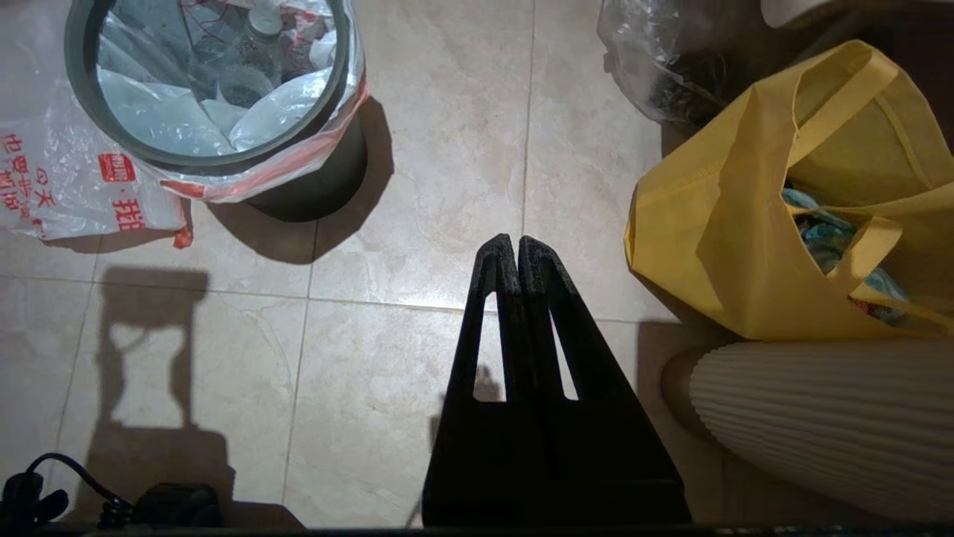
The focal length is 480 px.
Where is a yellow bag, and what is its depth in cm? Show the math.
Location: (829, 125)
Endpoints: (789, 68), (789, 338)
Size in the image = 338 − 68 = 270 px
Physical size ≈ 26.2 cm
Depth = focal length × physical size / size in the image = 480 × 26.2 / 270 = 46.6 cm
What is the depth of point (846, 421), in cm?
35.6
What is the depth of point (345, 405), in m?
0.667
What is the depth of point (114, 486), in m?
0.634
